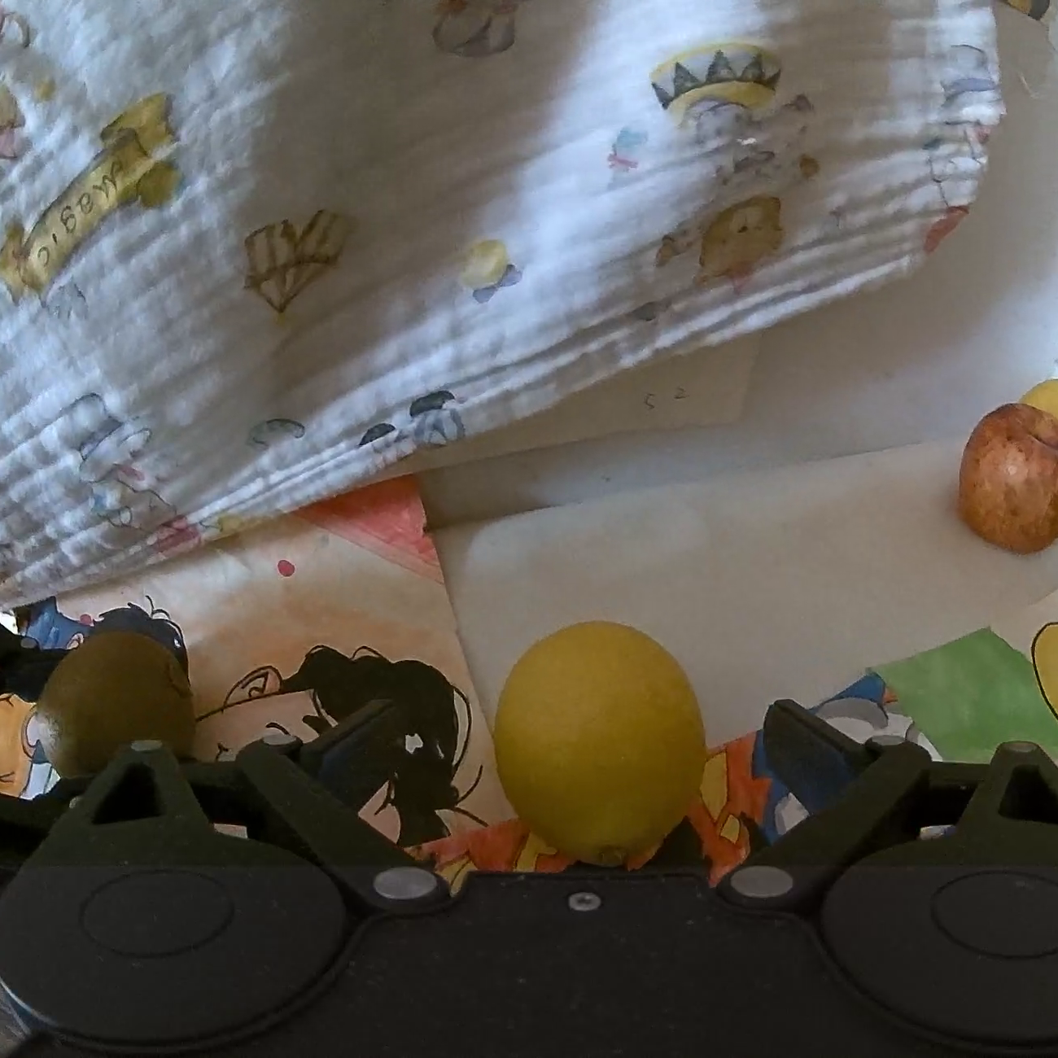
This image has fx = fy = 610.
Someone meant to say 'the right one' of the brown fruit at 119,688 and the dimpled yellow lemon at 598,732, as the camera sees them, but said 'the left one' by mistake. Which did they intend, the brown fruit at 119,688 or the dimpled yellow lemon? the dimpled yellow lemon
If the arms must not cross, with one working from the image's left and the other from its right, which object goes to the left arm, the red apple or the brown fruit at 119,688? the brown fruit
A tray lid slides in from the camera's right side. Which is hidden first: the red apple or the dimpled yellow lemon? the red apple
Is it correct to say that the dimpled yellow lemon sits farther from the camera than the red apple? no
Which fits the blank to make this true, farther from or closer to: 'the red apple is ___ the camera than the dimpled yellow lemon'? farther from
